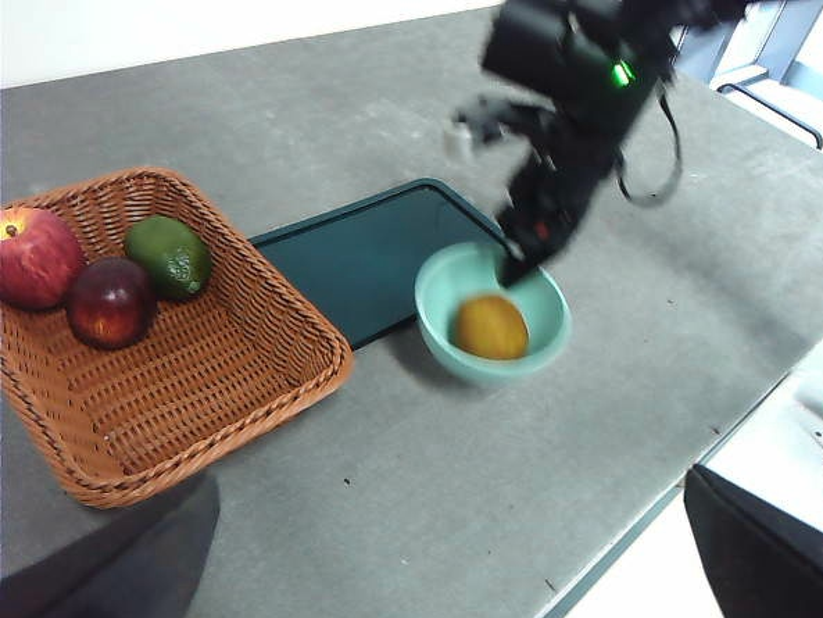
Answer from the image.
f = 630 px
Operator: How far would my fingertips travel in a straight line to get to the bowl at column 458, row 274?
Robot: 42cm
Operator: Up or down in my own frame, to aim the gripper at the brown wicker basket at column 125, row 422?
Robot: Down
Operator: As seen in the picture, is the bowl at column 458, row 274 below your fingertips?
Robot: Nope
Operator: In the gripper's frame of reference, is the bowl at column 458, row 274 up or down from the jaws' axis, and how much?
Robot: 7cm down
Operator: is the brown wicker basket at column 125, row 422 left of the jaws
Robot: Yep
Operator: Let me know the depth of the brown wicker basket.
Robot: 45cm
